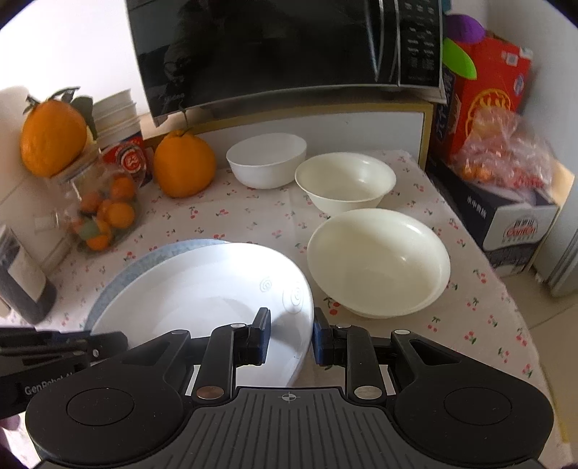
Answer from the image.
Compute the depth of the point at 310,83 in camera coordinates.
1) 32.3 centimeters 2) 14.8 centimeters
1) 32.3 centimeters
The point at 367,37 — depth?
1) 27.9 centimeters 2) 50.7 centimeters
1) 27.9 centimeters
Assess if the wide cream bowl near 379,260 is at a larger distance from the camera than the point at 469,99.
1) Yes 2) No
2) No
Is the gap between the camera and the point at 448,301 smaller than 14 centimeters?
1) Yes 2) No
2) No
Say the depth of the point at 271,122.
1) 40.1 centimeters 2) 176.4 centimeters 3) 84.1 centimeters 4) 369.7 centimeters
1) 40.1 centimeters
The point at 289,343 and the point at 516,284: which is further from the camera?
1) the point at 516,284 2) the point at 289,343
1) the point at 516,284
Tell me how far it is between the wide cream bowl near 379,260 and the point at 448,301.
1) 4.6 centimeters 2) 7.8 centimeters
2) 7.8 centimeters
